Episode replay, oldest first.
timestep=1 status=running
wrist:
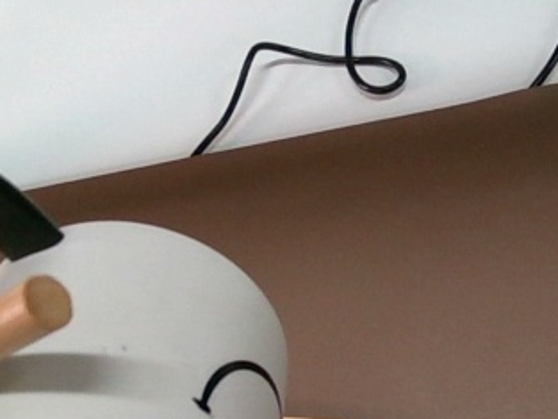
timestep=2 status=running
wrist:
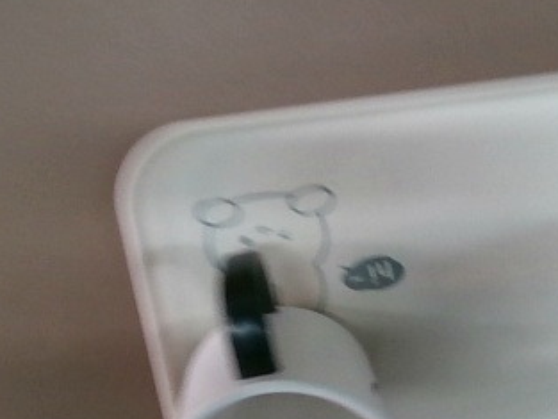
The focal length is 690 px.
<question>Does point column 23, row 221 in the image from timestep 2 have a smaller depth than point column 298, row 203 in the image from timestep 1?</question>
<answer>Yep.</answer>
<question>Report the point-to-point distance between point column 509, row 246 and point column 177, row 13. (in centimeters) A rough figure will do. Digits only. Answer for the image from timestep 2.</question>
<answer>18</answer>
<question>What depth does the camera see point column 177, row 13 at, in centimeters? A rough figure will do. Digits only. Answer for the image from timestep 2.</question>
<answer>29</answer>
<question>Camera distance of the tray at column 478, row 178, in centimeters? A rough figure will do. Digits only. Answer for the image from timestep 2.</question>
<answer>30</answer>
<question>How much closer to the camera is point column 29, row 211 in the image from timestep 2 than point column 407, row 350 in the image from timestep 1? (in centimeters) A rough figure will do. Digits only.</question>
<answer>13</answer>
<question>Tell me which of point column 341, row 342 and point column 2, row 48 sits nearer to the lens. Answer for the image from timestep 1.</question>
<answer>point column 341, row 342</answer>
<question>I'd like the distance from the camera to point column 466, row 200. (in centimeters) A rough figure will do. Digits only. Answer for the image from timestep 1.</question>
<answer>47</answer>
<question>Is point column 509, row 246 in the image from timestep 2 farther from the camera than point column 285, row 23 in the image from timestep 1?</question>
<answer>Nope.</answer>
